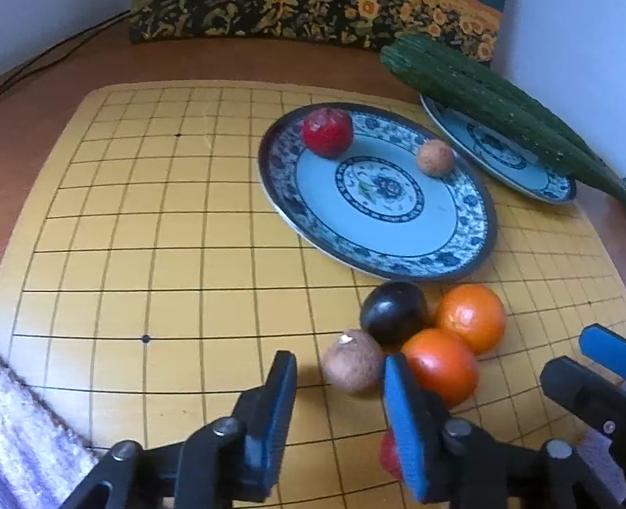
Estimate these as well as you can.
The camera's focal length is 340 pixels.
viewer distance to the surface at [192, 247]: 15 centimeters
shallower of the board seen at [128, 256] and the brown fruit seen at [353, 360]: the brown fruit
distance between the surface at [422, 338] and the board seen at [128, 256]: 13 centimeters
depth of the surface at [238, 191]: 18 centimeters
